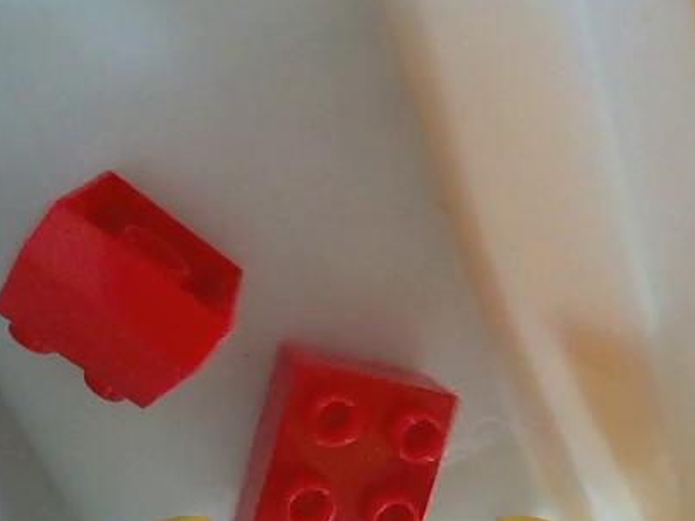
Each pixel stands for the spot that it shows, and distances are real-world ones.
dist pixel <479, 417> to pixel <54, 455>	9 centimeters.
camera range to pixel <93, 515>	13 centimeters.
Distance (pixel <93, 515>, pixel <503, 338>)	9 centimeters.
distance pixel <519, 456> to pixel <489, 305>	3 centimeters.
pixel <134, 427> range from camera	13 centimeters.
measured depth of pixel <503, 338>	13 centimeters.
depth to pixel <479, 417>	14 centimeters.
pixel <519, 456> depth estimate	14 centimeters.
